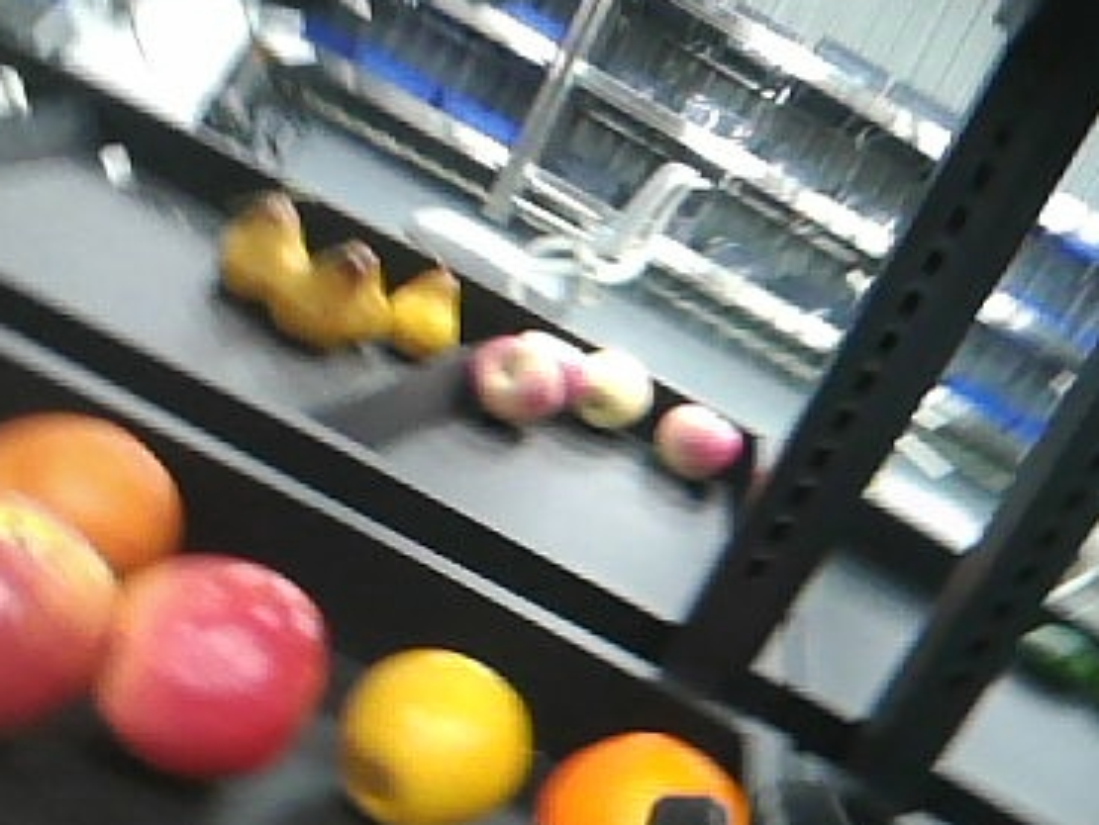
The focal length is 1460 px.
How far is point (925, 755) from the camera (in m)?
0.849
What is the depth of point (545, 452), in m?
1.376
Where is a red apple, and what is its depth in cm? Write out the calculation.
Pixel: (212, 687)
Endpoints: (183, 776), (246, 563)
Span in pixels = √((246 - 183)² + (776 - 563)²) = 222 px
Physical span ≈ 9.1 cm
Depth = focal length · physical span / span in pixels = 1460 · 9.1 / 222 = 59.8 cm
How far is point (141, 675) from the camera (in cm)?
58.0
